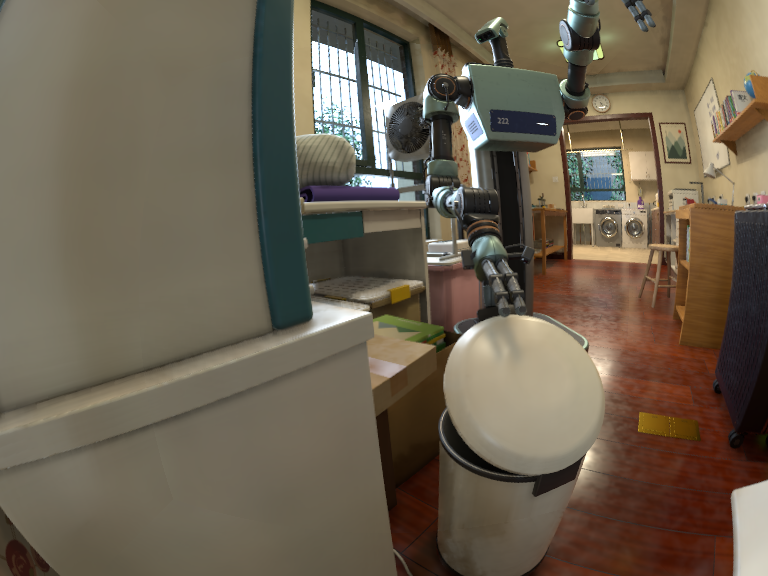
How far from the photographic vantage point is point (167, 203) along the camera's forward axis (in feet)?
0.51

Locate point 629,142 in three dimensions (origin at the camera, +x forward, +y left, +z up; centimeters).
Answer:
(502.1, -560.1, 331.9)

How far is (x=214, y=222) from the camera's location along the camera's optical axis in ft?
0.59

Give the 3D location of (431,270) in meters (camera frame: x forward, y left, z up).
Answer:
(1.591, -0.244, 0.090)

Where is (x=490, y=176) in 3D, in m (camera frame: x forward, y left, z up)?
(0.985, -0.366, 0.384)

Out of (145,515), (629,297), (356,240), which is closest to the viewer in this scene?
(145,515)

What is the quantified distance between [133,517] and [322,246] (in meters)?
1.64

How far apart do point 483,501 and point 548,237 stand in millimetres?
4876

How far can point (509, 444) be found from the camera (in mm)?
309

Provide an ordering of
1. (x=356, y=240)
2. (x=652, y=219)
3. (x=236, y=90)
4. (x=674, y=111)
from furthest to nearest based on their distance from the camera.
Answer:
(x=652, y=219) → (x=674, y=111) → (x=356, y=240) → (x=236, y=90)

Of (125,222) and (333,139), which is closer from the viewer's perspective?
(125,222)

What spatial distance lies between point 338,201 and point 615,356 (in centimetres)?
142.2

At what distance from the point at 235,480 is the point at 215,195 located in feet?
0.64

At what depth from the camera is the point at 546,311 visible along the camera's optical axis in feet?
6.53

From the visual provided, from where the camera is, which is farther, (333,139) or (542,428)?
(333,139)

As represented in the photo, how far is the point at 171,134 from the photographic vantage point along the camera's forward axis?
0.486ft

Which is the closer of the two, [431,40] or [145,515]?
[145,515]

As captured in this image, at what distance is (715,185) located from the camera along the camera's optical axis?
76.26 inches

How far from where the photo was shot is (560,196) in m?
4.12

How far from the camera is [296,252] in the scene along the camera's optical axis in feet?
0.72

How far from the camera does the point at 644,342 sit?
4.093 ft

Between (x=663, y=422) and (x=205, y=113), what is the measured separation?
128.6 centimetres

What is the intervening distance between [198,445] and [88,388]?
0.263ft
